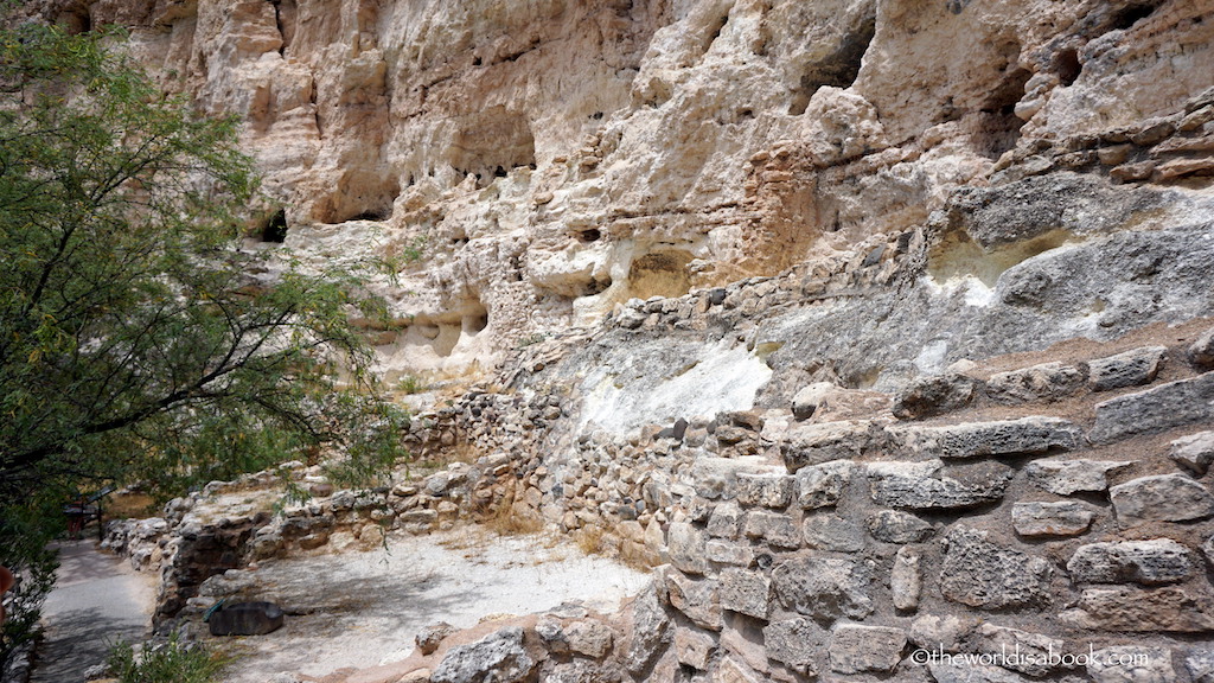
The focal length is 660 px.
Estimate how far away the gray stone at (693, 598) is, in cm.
259.8
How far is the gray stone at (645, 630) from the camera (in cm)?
283.2
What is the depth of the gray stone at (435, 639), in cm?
360.0
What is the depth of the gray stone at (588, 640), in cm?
302.9
